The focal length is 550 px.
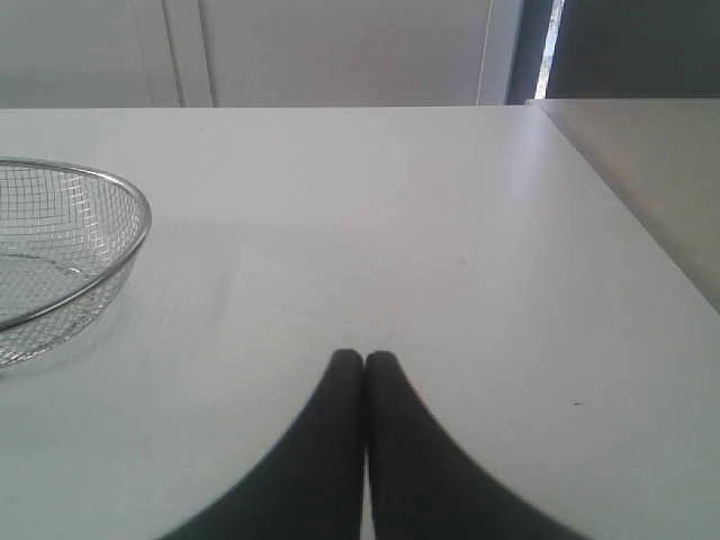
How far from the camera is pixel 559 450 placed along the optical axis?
11.76 inches

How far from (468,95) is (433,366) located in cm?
91.0

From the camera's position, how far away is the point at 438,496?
0.219 ft

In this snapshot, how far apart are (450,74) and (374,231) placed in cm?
75.2

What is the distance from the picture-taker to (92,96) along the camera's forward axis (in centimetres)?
109.3

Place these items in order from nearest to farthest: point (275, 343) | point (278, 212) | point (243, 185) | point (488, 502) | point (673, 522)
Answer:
point (488, 502) < point (673, 522) < point (275, 343) < point (278, 212) < point (243, 185)

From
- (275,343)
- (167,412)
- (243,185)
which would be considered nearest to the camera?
(167,412)

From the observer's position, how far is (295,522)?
2.40 inches

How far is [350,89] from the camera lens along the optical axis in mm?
1127

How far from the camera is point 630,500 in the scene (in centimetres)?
27.5

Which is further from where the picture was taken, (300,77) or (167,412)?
(300,77)

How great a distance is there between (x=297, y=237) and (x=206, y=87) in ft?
2.46

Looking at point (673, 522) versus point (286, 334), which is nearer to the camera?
point (673, 522)

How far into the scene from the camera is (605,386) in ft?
1.10

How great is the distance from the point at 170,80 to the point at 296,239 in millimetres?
770

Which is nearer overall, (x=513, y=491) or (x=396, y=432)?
(x=396, y=432)

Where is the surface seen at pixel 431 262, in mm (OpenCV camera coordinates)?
(57, 14, 438)

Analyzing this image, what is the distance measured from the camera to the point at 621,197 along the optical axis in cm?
53.5

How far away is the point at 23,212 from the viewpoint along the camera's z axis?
44.4 cm

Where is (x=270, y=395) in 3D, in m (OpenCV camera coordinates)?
(-0.052, 0.089, 0.328)

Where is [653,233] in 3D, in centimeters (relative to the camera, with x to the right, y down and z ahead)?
(25.3, -1.0, 48.2)

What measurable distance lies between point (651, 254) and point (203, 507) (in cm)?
37.8

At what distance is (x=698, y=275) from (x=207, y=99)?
3.090 feet
